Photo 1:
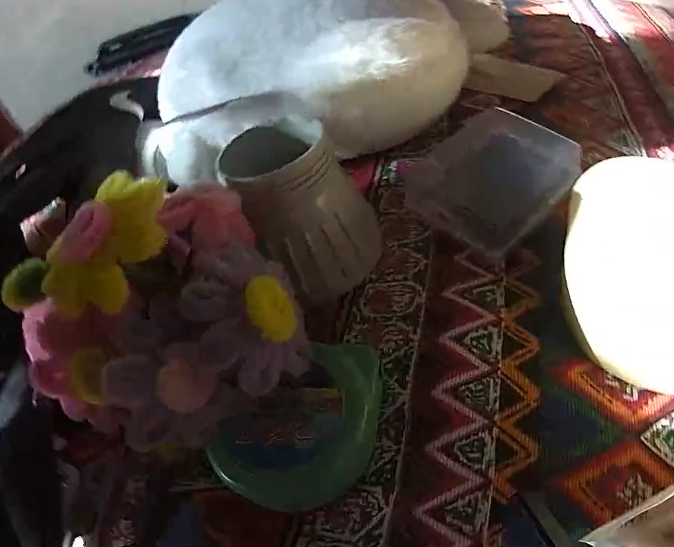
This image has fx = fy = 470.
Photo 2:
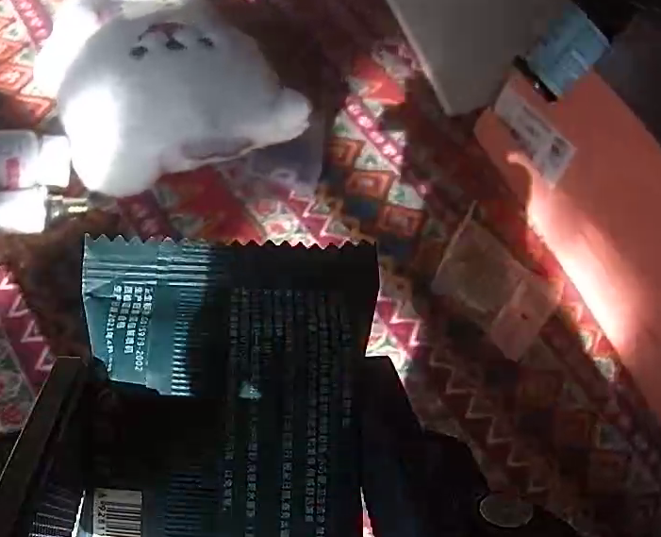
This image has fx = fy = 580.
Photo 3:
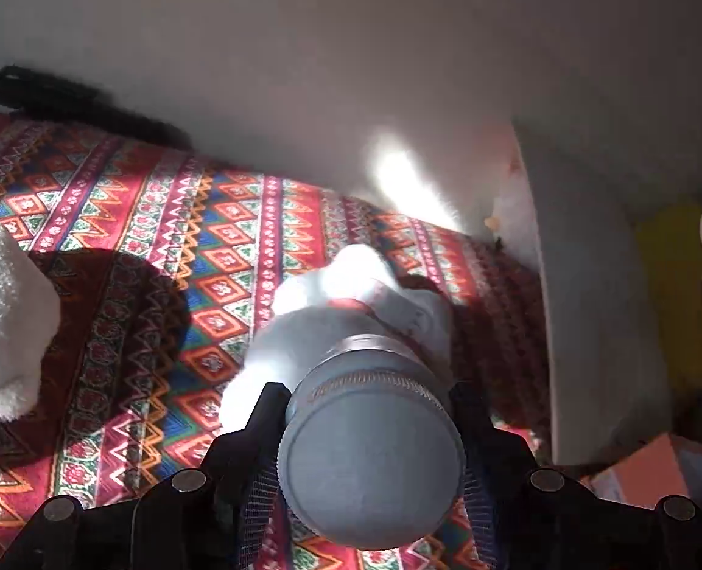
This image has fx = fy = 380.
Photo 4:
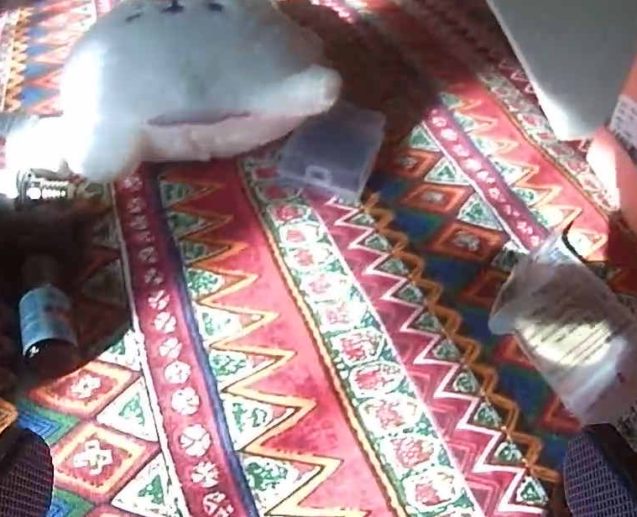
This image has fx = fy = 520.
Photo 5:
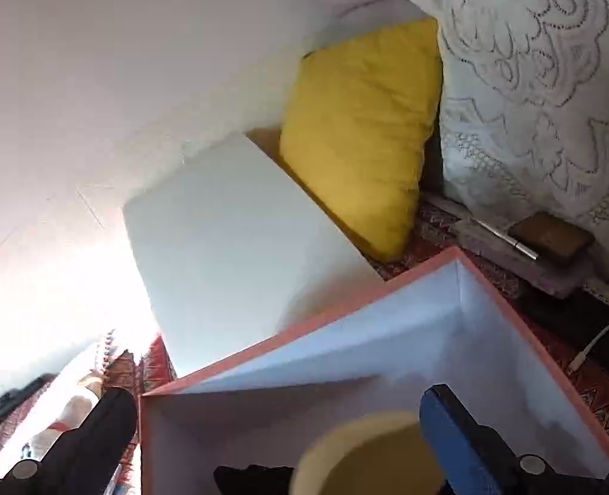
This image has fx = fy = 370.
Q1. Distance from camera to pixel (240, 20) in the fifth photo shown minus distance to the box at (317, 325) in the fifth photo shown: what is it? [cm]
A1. By about 37.7 cm.

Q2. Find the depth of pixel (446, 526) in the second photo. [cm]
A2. It's about 7.8 cm away.

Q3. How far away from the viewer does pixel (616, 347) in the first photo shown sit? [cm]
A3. Roughly 12.3 cm.

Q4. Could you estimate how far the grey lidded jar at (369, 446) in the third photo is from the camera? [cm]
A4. The depth is 7.8 cm.

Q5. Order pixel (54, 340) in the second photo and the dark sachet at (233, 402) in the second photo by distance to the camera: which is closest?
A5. Going with the dark sachet at (233, 402) in the second photo.

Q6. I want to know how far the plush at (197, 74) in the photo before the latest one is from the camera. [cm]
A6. The camera is 22.4 cm from the plush at (197, 74) in the photo before the latest one.

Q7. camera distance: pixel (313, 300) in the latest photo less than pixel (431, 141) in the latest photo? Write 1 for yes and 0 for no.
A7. 1

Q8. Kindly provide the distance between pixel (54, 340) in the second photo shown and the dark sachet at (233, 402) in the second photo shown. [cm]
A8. Estimated: 23.7 cm.

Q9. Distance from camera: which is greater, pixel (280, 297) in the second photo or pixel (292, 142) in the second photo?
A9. It would be pixel (292, 142) in the second photo.

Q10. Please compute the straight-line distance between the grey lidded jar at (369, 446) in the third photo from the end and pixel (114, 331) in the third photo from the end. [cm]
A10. I'd say 21.6 cm.

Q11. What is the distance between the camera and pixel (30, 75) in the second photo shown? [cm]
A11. 38.6 cm or so.

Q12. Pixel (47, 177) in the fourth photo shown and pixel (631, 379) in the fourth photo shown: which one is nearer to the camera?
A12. Pixel (631, 379) in the fourth photo shown.

